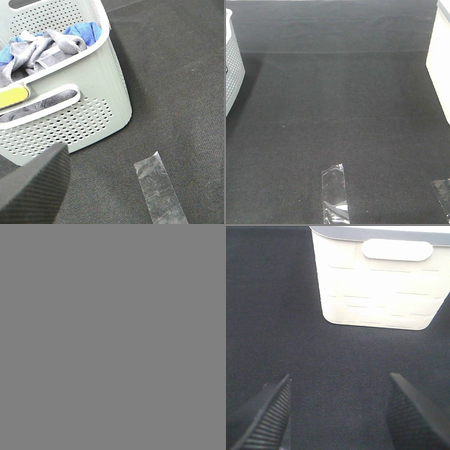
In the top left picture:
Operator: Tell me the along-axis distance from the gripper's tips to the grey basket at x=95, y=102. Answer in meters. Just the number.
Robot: 0.232
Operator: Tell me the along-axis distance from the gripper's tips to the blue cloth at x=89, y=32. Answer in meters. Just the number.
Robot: 0.429
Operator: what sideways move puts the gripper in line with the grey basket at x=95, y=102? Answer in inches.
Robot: 2.8 left
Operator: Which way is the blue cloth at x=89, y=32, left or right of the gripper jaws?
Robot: left
